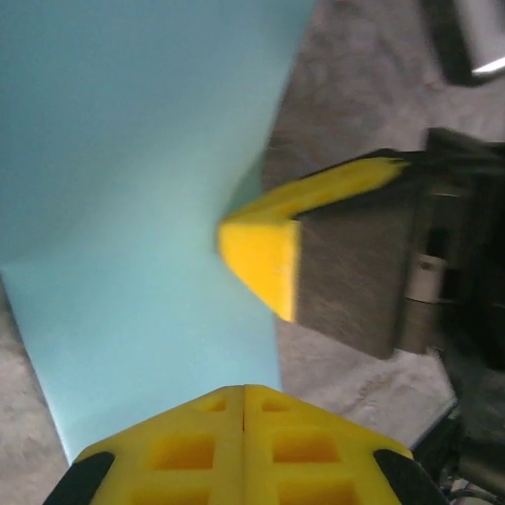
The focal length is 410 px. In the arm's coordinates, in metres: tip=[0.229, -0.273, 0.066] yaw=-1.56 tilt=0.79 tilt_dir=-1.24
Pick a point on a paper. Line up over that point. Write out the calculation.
Paper: pixel (136, 210)
Going straight down, the gripper lands at: (119, 334)
Error right in the picture ≈ 0.008 m
Error up in the picture ≈ 0.039 m
Picture right, in the arm's axes = (cos(yaw), sin(yaw)) = (cos(-1.56), sin(-1.56)) = (0.011, -1.000)
Picture up, in the arm's axes = (-sin(yaw), cos(yaw)) = (1.000, 0.011)
Move = error right * picture right + error up * picture up = 0.008 * (0.011, -1.000) + 0.039 * (1.000, 0.011) = (0.039, -0.008) m
Goal = tip + move = (0.229, -0.273) + (0.039, -0.008) = (0.268, -0.281) m
Distance to move = sqrt(0.039^2 + (-0.008)^2) = 0.040 m
Lined up to begin with (within 0.02 m)? 0.040 >= 0.02, so no
